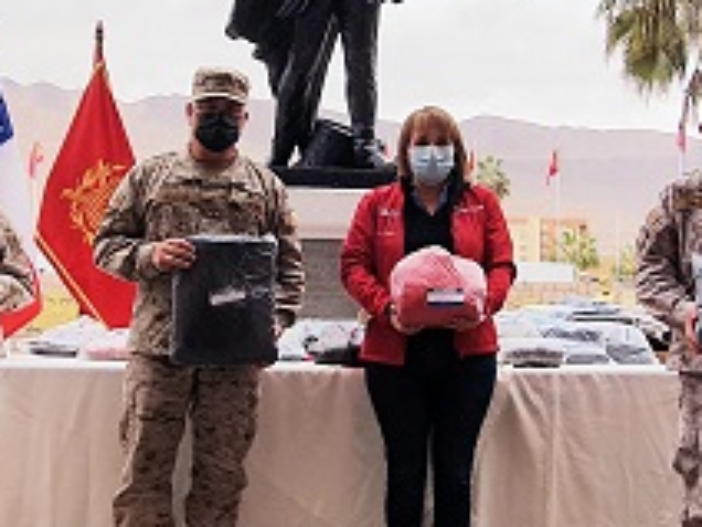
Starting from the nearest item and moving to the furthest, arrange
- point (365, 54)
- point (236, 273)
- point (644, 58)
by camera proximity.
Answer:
point (236, 273), point (365, 54), point (644, 58)

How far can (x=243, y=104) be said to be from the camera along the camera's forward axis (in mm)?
4197

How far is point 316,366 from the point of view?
14.3ft

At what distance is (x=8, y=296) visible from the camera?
491 centimetres

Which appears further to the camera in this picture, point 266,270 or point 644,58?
point 644,58

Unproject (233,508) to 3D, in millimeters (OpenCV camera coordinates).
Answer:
(-394, 825, 4048)

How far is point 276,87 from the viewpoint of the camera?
6.21 meters

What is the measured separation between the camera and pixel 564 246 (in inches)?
2185

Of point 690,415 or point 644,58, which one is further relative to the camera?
point 644,58

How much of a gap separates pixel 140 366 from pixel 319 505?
0.83 meters

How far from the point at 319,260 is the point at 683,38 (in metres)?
19.2

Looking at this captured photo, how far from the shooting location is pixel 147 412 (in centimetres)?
399

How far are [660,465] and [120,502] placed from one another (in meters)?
1.94

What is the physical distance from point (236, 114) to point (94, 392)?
3.63 feet

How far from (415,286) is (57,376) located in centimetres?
141

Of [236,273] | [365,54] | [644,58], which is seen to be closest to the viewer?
[236,273]

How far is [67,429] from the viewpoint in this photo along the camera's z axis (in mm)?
4294

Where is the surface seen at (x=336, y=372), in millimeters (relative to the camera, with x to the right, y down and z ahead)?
(-52, 393, 4317)

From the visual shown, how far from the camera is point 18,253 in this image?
207 inches

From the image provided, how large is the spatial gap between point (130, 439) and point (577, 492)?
5.29 feet

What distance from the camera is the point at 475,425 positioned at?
4005 mm

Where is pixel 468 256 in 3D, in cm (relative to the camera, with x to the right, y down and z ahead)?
(39, -2, 402)

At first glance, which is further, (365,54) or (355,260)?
(365,54)
